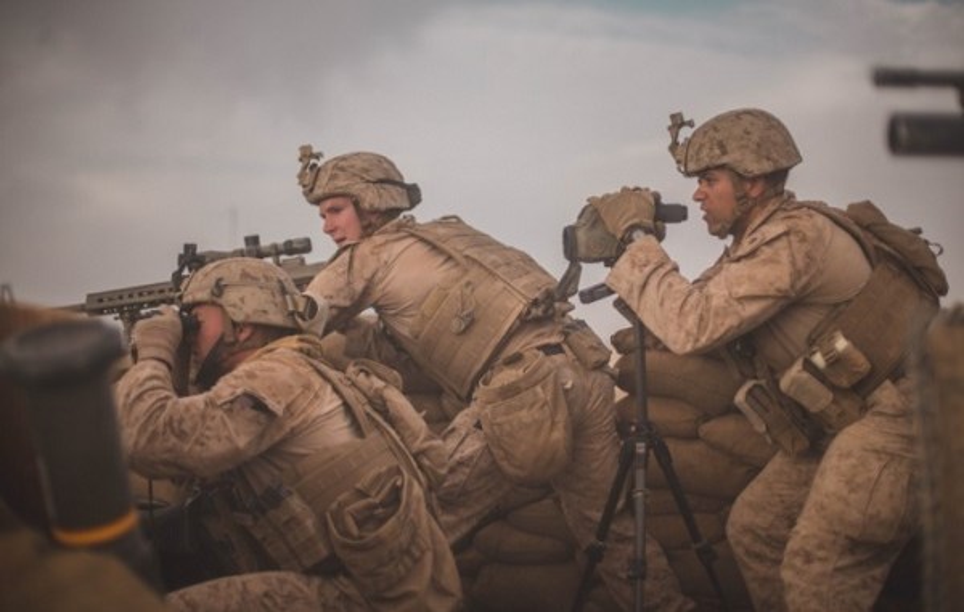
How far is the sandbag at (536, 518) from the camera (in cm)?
497.3
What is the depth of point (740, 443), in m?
4.438
